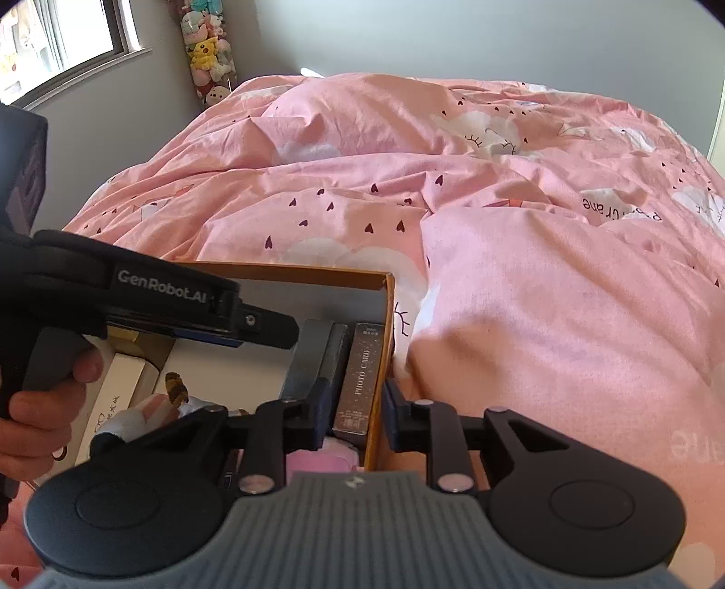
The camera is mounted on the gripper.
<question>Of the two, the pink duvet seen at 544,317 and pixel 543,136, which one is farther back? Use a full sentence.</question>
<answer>Between pixel 543,136 and the pink duvet seen at 544,317, the one that lies farther from the camera is pixel 543,136.</answer>
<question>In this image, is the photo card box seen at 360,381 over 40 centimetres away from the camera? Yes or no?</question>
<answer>No</answer>
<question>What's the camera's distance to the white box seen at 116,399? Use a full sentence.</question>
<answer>The estimated depth of the white box seen at 116,399 from the camera is 26.5 centimetres.</answer>
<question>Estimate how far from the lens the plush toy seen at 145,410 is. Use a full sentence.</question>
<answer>Along the camera's viewing axis, the plush toy seen at 145,410 is 23.1 centimetres out.</answer>
